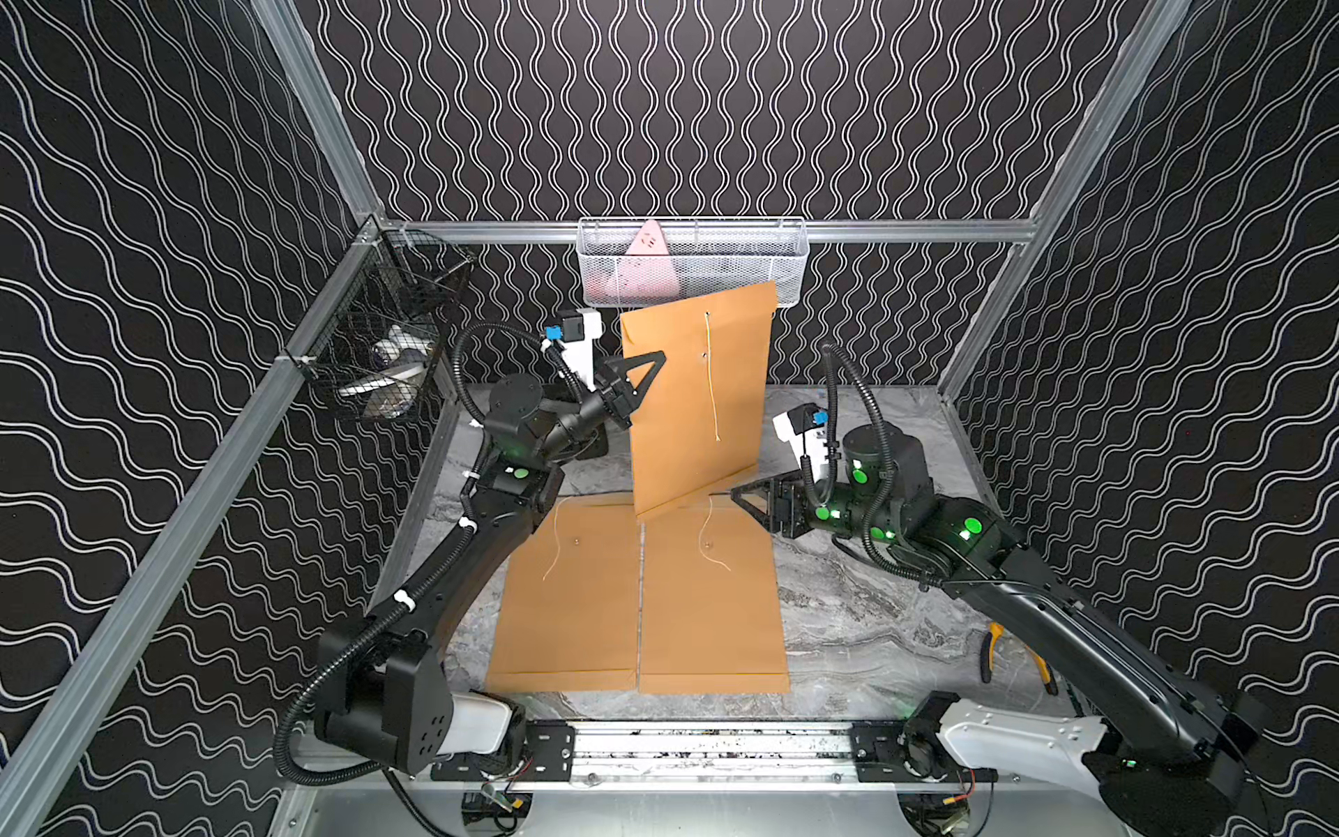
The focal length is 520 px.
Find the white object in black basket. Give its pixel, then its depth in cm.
(399, 358), 87.1 cm
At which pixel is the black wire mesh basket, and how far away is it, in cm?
(374, 351), 85.0 cm
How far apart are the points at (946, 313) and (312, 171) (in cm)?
118.5
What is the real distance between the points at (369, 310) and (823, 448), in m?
0.847
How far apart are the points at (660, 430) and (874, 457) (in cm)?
29.4
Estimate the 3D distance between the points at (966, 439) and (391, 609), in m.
1.192
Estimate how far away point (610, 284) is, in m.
0.908
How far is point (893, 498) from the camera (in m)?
0.492
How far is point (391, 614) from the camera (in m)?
0.435
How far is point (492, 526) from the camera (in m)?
0.528
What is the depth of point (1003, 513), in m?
1.064
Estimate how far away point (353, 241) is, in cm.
90.2
